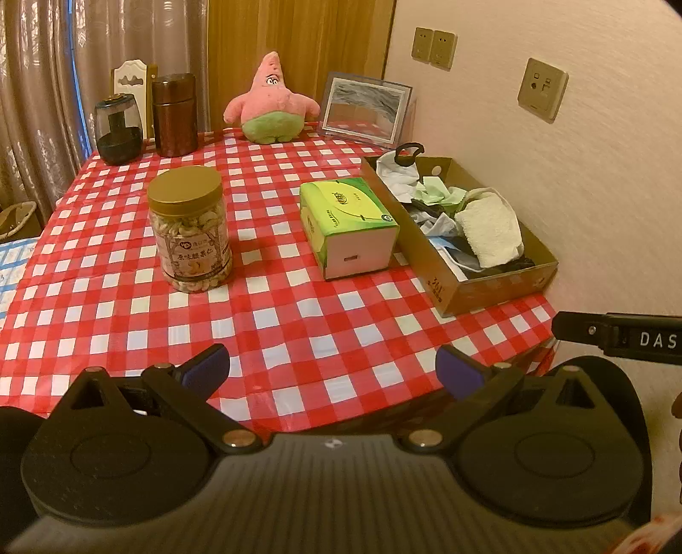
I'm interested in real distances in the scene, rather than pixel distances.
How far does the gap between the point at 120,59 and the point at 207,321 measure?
1595 millimetres

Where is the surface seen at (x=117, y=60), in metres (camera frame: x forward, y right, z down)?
(1.051, -1.087, -1.052)

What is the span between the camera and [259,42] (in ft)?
2.149

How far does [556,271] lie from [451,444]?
1.600 feet

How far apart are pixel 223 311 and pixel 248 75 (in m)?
0.671

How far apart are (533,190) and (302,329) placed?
0.423 metres

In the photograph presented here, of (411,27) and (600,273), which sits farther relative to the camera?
(411,27)

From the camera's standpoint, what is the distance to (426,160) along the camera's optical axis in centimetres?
61.2

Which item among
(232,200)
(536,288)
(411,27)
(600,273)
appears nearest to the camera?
(600,273)

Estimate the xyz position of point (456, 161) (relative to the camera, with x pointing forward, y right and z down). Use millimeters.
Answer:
(618, 262, -232)

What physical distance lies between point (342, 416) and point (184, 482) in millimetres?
272

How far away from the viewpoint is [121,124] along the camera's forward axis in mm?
581

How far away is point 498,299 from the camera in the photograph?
0.405 metres

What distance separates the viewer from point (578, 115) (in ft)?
1.034

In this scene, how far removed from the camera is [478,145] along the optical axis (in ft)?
1.785

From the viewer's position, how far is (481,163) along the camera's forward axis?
54.7 cm

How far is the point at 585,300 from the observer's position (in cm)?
36.0

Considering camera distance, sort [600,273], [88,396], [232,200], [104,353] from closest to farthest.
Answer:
1. [88,396]
2. [104,353]
3. [600,273]
4. [232,200]

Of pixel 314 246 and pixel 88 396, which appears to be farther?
pixel 314 246

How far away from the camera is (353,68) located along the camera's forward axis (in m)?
0.784

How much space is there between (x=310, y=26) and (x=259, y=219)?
1.923ft

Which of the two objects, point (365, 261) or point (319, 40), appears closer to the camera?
point (365, 261)

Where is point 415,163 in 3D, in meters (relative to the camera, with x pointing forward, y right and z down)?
(0.609, 0.166, -0.217)
